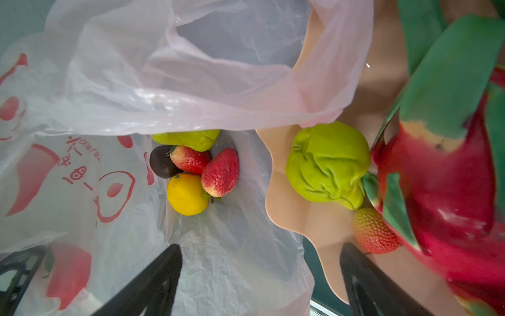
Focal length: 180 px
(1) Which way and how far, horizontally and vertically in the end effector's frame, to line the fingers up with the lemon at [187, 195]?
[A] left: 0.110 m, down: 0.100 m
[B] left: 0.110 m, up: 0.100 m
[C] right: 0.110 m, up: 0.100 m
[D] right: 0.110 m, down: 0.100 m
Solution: A
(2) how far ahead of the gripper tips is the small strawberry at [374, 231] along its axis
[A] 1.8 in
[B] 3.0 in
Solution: A
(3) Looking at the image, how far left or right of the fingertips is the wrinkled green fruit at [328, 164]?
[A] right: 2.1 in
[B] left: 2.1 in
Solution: A
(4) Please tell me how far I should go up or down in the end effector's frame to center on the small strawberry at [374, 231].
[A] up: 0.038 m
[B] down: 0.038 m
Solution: B
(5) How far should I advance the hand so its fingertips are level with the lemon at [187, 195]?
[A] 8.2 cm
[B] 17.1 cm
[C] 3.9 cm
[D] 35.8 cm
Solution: B
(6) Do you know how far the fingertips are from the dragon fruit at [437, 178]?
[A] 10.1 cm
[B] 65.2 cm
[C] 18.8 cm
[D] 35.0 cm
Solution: A
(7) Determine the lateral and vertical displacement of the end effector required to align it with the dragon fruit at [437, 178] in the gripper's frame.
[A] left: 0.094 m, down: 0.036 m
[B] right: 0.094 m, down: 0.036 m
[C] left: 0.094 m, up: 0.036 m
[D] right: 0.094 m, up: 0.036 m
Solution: D
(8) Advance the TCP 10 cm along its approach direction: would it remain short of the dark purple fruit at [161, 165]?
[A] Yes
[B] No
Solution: A
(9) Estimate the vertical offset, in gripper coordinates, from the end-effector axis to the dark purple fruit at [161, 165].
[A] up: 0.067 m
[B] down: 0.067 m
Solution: B
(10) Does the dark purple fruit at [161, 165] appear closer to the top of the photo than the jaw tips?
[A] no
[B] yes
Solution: B
